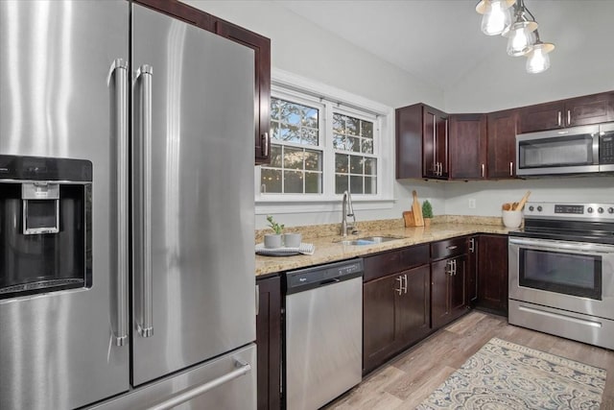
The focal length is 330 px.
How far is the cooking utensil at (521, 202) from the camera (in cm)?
376.0
